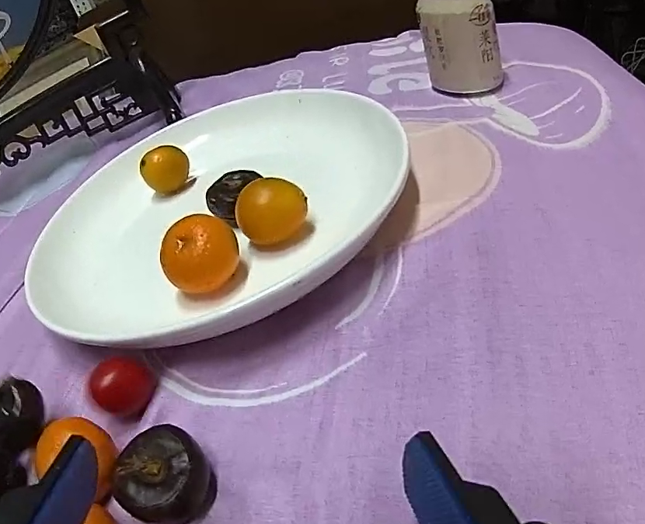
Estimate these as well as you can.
Relative to the camera, the spot at [134, 178] is deeper than the spot at [583, 478] by 9.0 in.
Comparing how far the spot at [488, 15] and the spot at [306, 383] are from the camera, the nearer is the spot at [306, 383].
The direct distance between the spot at [134, 178] and the spot at [468, 427] works out to 12.4 in.
The distance of the spot at [306, 383] from the spot at [583, 478] is about 4.7 in.
Of the spot at [420, 157] and the spot at [509, 410], the more distant from the viewpoint is the spot at [420, 157].
The depth of the spot at [468, 427] is 6.4 in.
